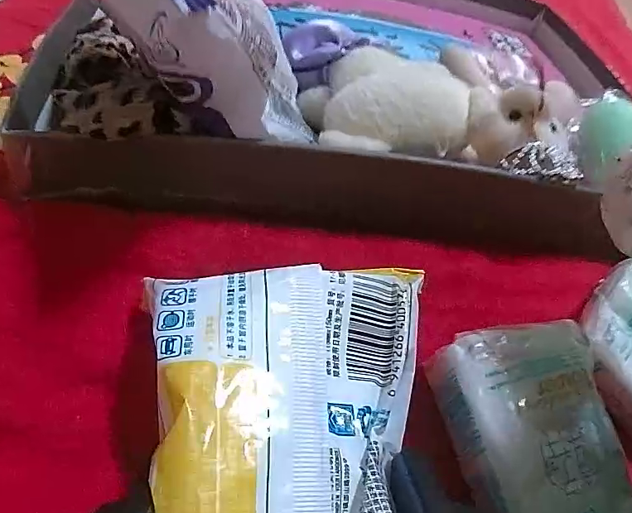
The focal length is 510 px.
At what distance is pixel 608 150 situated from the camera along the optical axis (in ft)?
0.668

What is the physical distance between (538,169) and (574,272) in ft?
0.161

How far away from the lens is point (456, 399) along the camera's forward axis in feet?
0.429

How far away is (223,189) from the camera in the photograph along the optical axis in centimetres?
15.7

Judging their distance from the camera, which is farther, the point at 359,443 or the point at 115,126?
the point at 115,126

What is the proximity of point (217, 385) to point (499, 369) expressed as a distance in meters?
0.077

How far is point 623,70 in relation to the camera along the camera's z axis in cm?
37.1

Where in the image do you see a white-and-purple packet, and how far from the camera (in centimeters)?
(187, 16), 8.9 centimeters

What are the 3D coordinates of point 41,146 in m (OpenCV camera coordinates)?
(-0.081, -0.036, 0.135)

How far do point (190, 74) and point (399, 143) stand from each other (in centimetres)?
7.3

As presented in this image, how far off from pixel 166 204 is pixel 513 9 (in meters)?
0.318

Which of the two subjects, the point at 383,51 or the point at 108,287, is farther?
the point at 383,51

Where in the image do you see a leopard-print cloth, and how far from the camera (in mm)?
(108,87), 129 mm

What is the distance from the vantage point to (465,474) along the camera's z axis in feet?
0.415

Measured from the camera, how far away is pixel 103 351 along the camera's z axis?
12.7 centimetres

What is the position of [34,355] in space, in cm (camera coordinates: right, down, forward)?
(-7.5, 2.4, 11.9)

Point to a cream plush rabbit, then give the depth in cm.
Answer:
(411, 103), 16.1 cm

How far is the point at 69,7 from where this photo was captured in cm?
19.2

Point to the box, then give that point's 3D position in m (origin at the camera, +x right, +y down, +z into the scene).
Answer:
[303, 178], at (-0.004, -0.024, 0.156)

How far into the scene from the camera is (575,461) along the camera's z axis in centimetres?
11.4

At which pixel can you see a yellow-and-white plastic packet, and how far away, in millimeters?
(278,455), 97 millimeters

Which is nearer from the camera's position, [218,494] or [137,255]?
[218,494]
